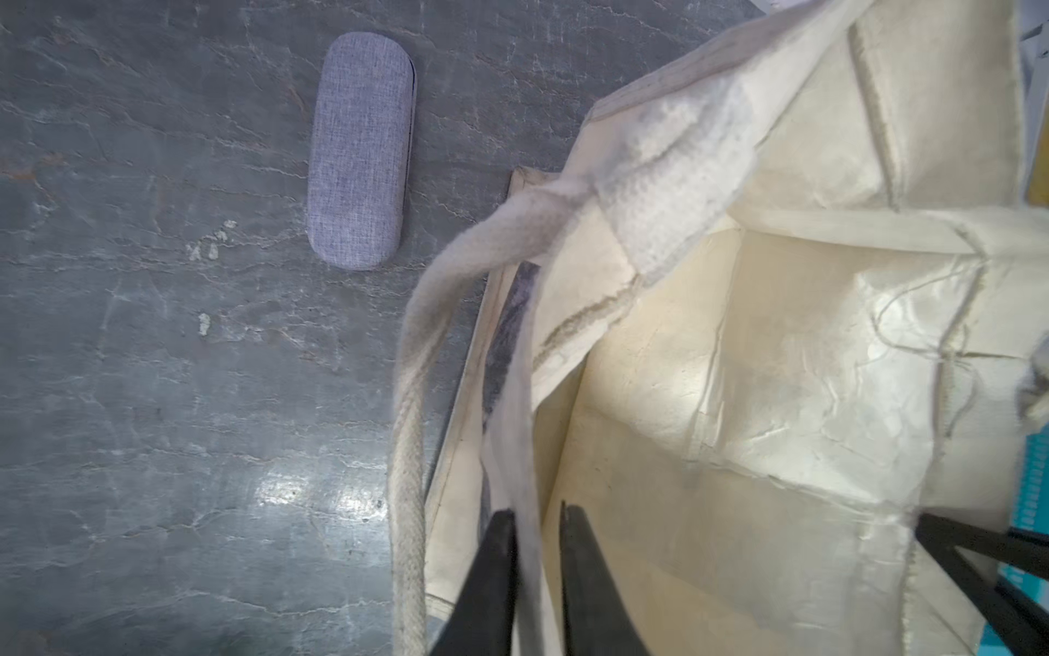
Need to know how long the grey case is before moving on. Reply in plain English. Around 6.2 in long.
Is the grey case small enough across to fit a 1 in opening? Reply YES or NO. NO
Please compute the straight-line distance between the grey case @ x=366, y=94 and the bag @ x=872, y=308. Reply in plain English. Straight line: 13.8 in.
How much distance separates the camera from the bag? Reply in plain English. Roughly 8.5 in from the viewpoint.
